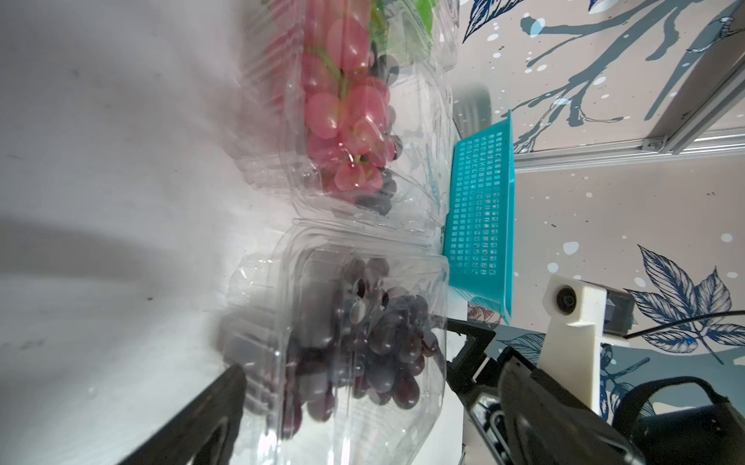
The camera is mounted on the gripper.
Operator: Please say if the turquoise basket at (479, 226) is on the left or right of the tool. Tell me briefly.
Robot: Should be right.
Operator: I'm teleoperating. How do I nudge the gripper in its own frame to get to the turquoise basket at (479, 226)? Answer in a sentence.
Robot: You'd move 186 millimeters right, 113 millimeters down and 336 millimeters forward.
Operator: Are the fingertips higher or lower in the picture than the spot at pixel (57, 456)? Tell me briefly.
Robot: In the picture, the fingertips appear higher than the spot at pixel (57, 456).
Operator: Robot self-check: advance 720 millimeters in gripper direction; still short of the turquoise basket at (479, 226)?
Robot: No.
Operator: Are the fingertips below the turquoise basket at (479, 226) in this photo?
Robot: Yes.
